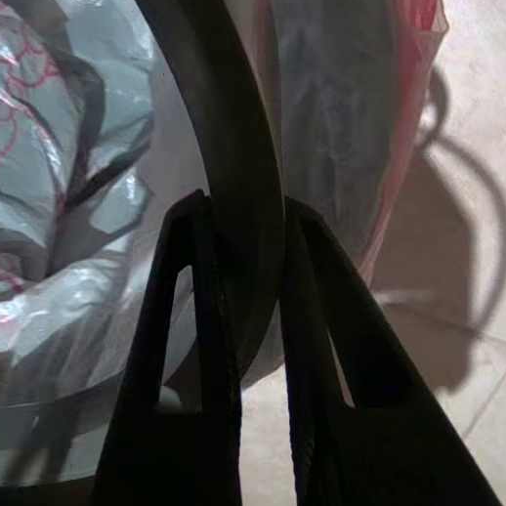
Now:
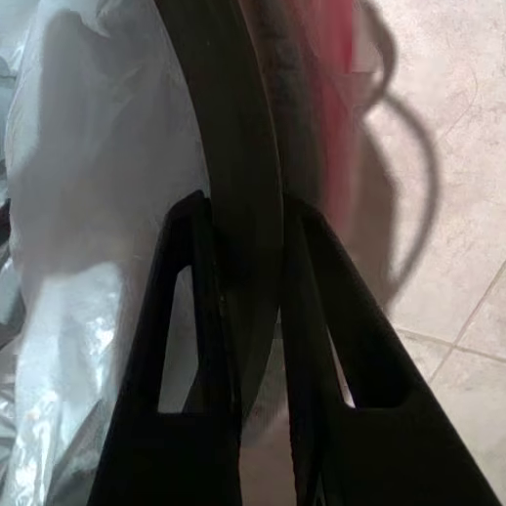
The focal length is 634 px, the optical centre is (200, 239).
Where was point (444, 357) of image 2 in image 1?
out of view
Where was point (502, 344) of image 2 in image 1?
out of view
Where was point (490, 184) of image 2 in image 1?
out of view
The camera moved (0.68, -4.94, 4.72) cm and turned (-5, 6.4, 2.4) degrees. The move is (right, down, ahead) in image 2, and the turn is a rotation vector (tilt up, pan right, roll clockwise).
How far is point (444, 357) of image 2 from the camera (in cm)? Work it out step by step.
Same point in image 1: out of view, so can't triangulate
Estimated depth ≈ 48.6 cm
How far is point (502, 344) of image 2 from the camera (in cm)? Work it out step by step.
Same point in image 1: out of view, so can't triangulate
Estimated depth ≈ 48.1 cm
